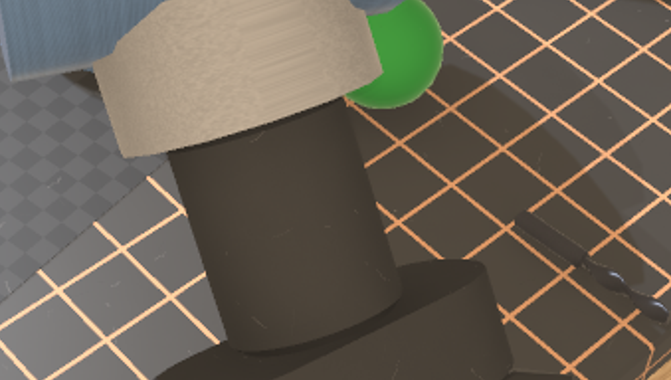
How far off is the point at 105,343 from whoever took this picture? No need to be exact. Tell me briefly. The point at 105,343 sits 0.62m from the camera.
Estimate the camera's range to the point at 84,60. No need to be exact. Tell me briefly. The camera is separated from the point at 84,60 by 0.39m.
the depth at the point at 489,214? No need to be exact. Tell me briefly. The distance between the lens and the point at 489,214 is 0.67m.
Estimate how far from the lens the point at 349,363 is. No need to be exact. Tell me briefly. The camera is separated from the point at 349,363 by 0.40m.
